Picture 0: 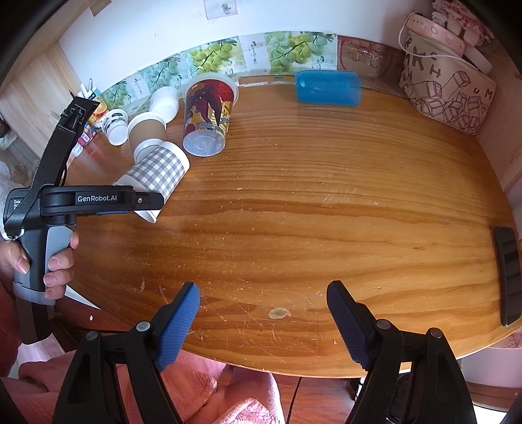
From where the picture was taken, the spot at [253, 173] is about 235 mm away.
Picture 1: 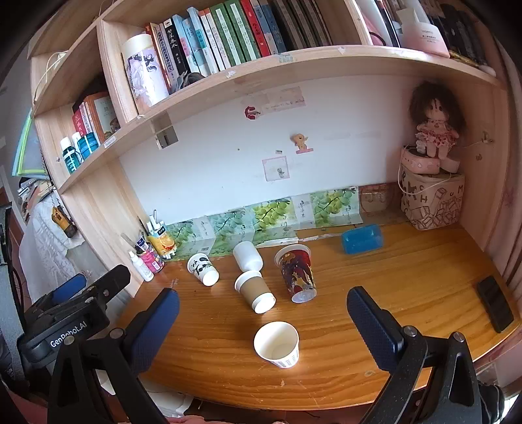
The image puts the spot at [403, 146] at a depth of 465 mm.
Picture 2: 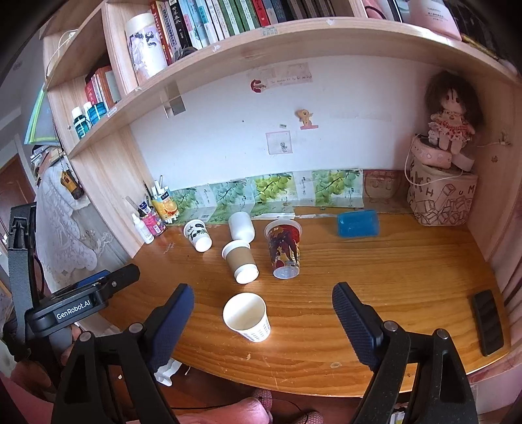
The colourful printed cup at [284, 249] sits 416 mm from the camera.
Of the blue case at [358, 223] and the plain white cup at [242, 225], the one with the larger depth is the plain white cup.
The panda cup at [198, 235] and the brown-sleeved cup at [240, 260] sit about 186 mm from each other.
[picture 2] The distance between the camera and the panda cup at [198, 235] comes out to 549 mm.
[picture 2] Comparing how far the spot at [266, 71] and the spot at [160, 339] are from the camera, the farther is the spot at [266, 71].
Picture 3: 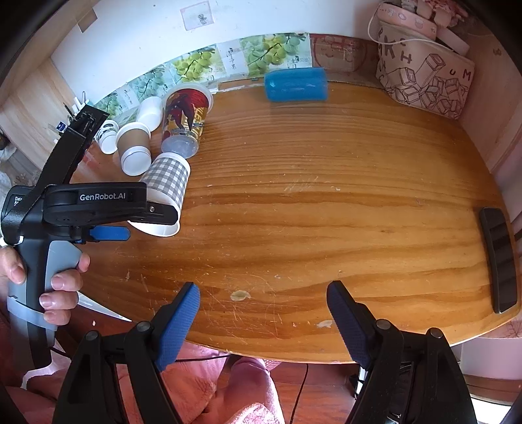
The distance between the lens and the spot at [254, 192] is 228 mm.
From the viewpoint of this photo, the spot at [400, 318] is 145 mm away.
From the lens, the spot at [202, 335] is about 171 mm away.
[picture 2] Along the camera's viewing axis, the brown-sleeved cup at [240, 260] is 432 mm out.
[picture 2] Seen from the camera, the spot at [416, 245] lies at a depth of 395 mm.
